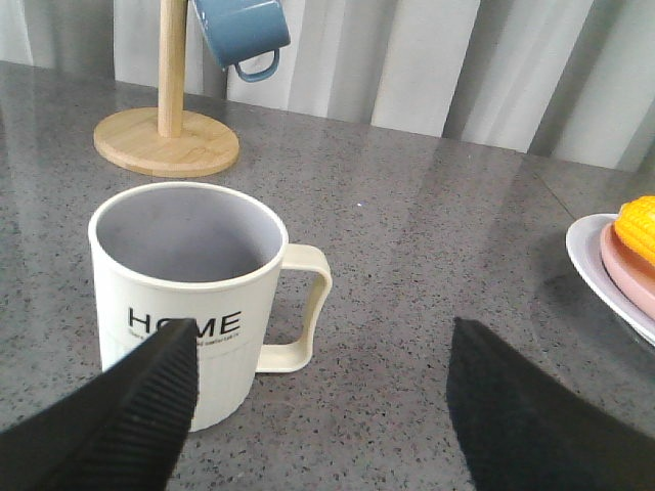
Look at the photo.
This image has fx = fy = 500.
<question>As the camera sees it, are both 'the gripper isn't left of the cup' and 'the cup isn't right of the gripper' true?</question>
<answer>Yes.</answer>
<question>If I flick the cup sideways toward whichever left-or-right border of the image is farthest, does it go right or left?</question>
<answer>Right.</answer>
